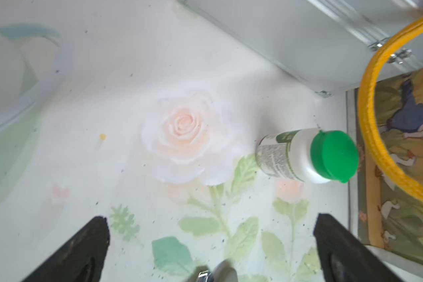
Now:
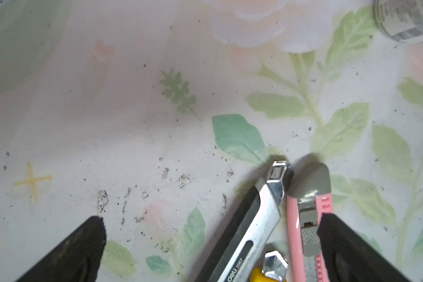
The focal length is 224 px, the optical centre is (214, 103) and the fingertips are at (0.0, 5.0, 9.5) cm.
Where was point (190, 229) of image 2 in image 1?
out of view
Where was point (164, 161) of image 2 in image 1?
out of view
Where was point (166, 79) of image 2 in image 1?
[115, 213]
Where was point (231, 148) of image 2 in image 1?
[167, 266]
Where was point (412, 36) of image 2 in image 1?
[275, 177]
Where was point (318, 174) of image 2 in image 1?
[230, 277]
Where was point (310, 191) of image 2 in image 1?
out of view
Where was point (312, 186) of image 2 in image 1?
out of view
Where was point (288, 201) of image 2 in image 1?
out of view
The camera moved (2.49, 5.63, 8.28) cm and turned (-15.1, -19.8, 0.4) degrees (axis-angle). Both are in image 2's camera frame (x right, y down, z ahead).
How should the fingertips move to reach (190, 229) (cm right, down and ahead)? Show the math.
In image 1: out of view, so can't triangulate
Depth by eye ≈ 18.2 cm
Right of the camera ≈ -1.9 cm
Down from the camera ≈ 9.6 cm
Offset = (right, down, depth) - fingertips = (-1.9, 9.6, 18.2) - (0.0, 5.0, 9.5) = (-1.9, 4.6, 8.7) cm
Between the fingers? no
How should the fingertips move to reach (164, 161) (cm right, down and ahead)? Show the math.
In image 1: out of view, so can't triangulate
Depth by eye ≈ 18.1 cm
Right of the camera ≈ -4.0 cm
Down from the camera ≈ 4.4 cm
Offset = (right, down, depth) - fingertips = (-4.0, 4.4, 18.1) - (0.0, 5.0, 9.5) = (-4.0, -0.6, 8.6) cm
Between the fingers? no
